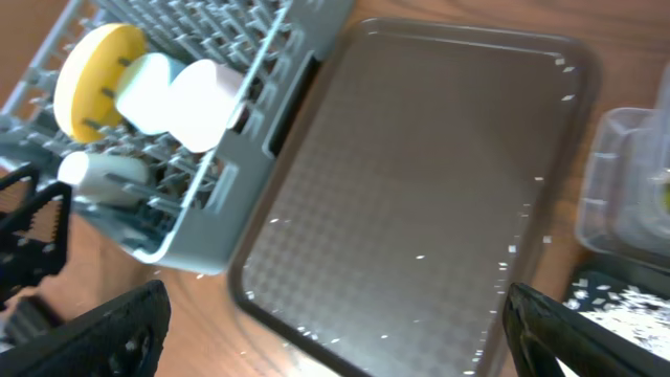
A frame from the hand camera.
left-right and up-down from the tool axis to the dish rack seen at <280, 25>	6.3 cm left, then 7.9 cm up.
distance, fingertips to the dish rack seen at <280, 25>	37.6 cm.
